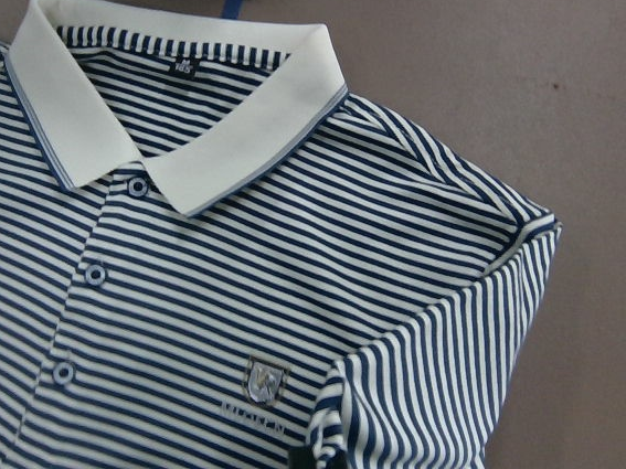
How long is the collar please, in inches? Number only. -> 6.6
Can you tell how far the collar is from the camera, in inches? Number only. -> 10.9
